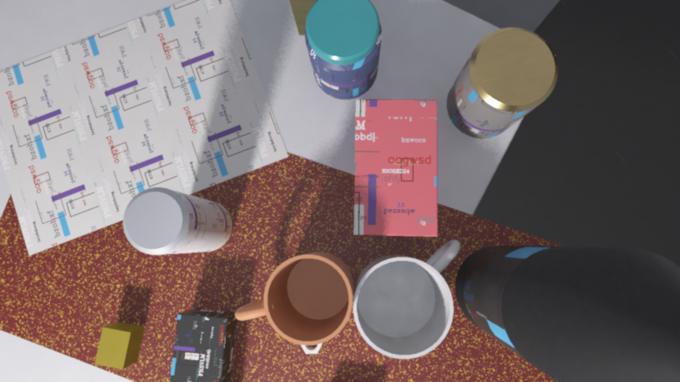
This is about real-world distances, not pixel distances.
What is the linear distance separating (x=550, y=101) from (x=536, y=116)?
0.063m

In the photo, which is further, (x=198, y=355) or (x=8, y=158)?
(x=8, y=158)

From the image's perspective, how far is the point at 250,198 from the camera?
496mm

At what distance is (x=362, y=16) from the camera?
0.400 metres

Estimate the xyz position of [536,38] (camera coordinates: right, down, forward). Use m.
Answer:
(0.166, -0.129, 0.391)

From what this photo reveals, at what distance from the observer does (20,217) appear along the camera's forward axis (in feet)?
1.650

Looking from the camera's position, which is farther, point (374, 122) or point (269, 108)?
point (269, 108)

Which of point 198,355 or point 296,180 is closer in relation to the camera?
point 198,355

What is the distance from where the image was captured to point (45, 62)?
522 mm

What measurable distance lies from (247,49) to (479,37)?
0.255 m

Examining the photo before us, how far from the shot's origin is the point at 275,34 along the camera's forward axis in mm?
516

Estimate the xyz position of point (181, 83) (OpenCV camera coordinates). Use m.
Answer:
(-0.175, -0.118, 0.513)

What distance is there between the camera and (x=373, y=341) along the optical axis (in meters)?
0.406

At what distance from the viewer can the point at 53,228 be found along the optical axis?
1.642 ft

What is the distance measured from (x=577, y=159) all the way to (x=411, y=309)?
1162 millimetres

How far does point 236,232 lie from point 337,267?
6.32 inches

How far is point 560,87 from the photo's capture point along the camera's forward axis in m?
1.439

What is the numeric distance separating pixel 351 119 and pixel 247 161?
0.122 meters

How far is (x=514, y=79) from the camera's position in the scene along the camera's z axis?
388 millimetres

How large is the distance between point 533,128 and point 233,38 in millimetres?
1156

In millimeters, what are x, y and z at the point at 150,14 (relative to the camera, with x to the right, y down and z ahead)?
(-213, -199, 523)
